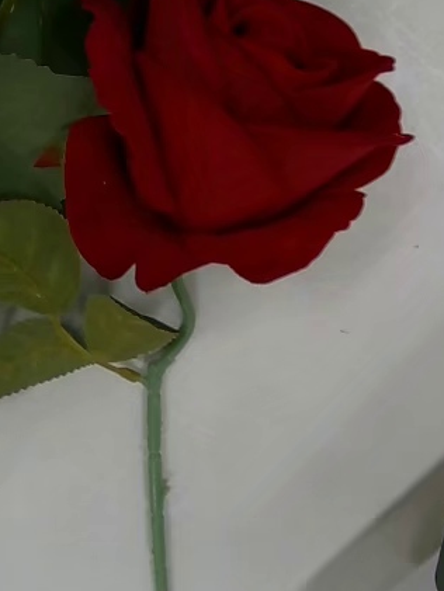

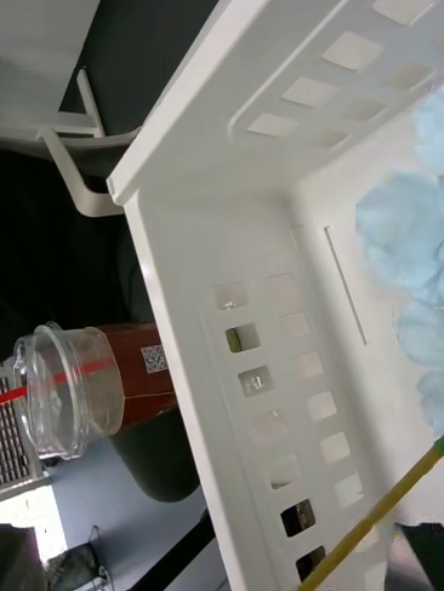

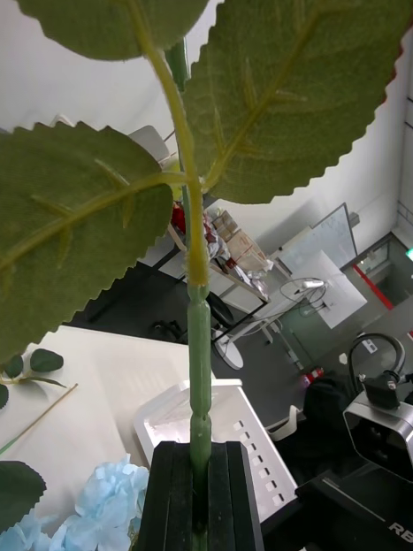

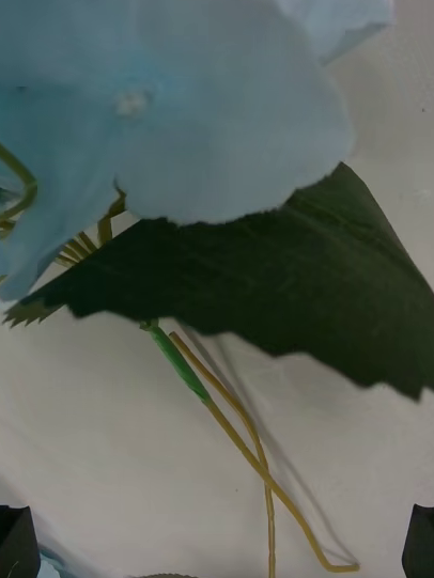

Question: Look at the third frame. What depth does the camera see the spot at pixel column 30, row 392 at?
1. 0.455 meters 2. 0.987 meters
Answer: 1. 0.455 meters

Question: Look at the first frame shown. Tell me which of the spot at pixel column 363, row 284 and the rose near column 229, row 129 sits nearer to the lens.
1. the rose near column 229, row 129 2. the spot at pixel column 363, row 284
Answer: 1. the rose near column 229, row 129

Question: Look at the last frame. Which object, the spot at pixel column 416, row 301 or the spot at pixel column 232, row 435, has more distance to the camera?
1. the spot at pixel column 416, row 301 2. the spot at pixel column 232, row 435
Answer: 2. the spot at pixel column 232, row 435

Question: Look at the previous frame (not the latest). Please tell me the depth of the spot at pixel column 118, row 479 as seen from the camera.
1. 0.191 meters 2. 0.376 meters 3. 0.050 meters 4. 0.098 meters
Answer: 2. 0.376 meters

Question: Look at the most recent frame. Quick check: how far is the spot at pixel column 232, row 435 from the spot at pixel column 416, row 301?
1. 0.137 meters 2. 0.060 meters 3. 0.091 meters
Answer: 3. 0.091 meters

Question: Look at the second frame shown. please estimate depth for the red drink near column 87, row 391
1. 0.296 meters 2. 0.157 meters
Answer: 1. 0.296 meters

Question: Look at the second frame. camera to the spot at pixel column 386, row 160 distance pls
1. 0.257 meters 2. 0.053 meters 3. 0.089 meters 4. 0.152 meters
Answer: 1. 0.257 meters

